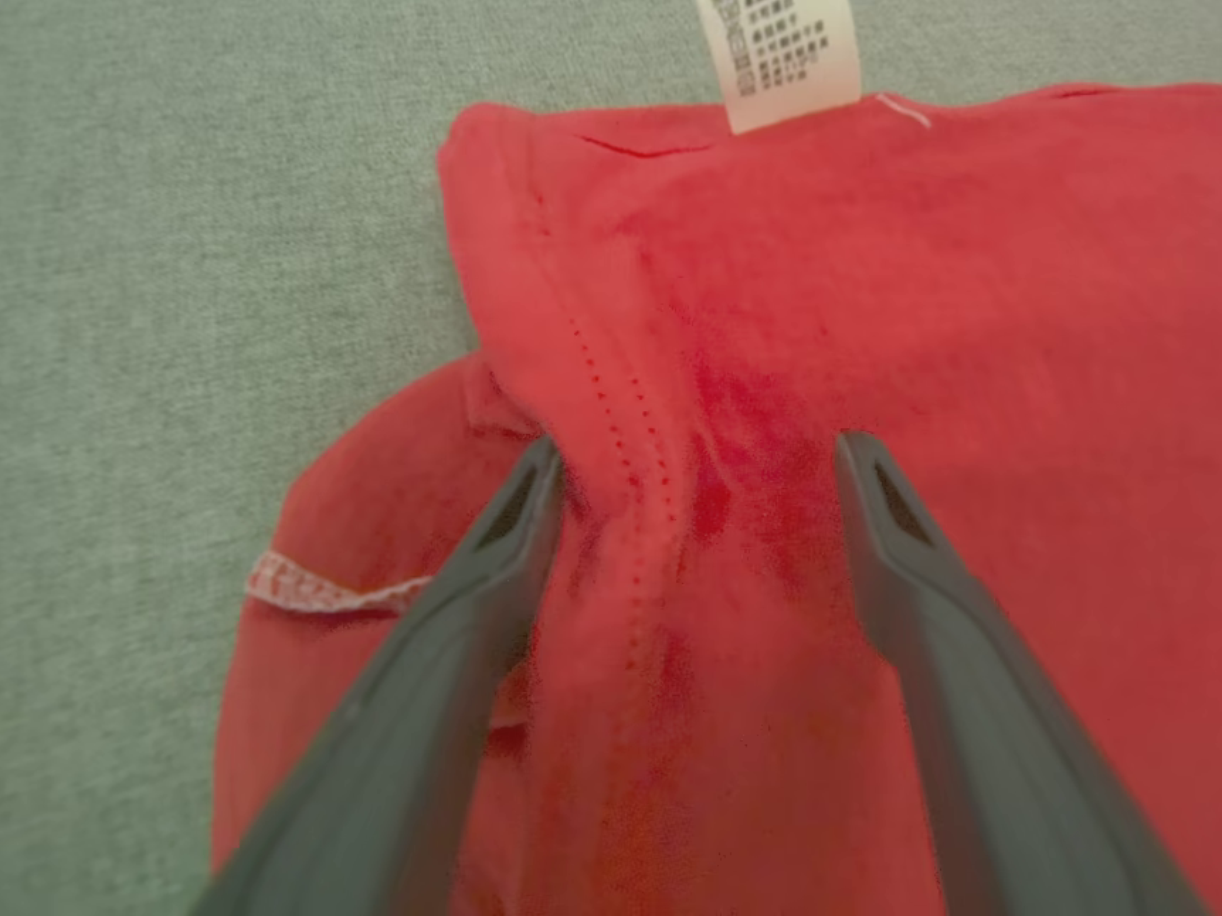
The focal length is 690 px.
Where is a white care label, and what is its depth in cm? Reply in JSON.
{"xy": [771, 3], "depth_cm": 11.5}
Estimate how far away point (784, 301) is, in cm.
11.8
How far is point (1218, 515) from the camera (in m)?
0.113
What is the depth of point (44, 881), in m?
0.087
